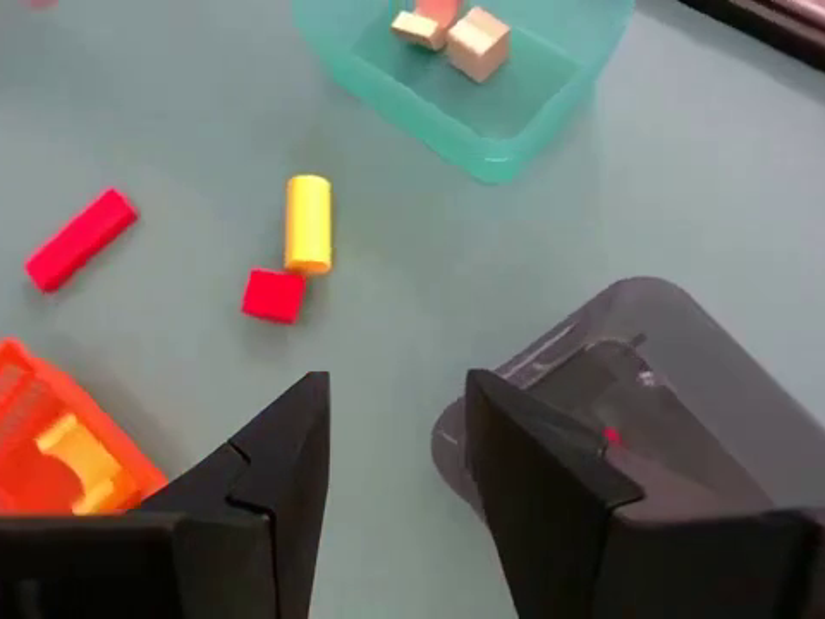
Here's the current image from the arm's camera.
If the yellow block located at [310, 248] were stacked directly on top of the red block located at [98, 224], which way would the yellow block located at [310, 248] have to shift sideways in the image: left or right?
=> left
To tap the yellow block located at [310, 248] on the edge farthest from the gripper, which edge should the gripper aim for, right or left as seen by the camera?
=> left
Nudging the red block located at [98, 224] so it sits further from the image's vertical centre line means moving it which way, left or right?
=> left
